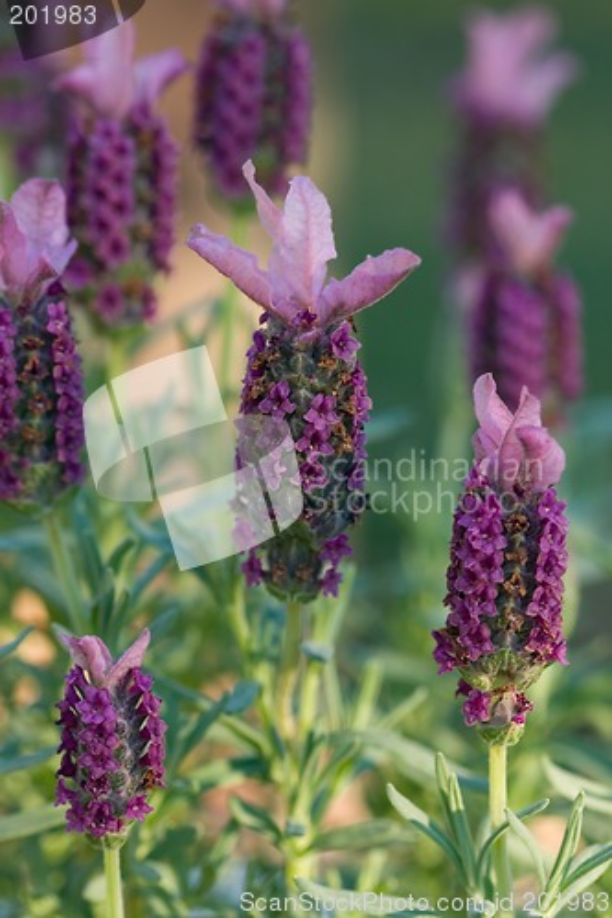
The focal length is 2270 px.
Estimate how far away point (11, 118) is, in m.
0.34
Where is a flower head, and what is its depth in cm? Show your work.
Position in the image: (504, 568)
Edges: (493, 740), (526, 391)
Span in pixels = sqrt((526 - 493)^2 + (740 - 391)^2) = 351 px
True span ≈ 3.3 cm
Distance = focal length * true span / span in pixels = 2270 * 3.3 / 351 = 21.3 cm
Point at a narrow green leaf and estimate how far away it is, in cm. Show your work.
Position in the image: (462, 830)
Edges: (451, 775), (473, 885)
Span in pixels = sqrt((473 - 451)^2 + (885 - 775)^2) = 112 px
True span ≈ 1.1 cm
Distance = focal length * true span / span in pixels = 2270 * 1.1 / 112 = 22.3 cm
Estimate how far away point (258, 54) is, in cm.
30.2
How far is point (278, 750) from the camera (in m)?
0.26
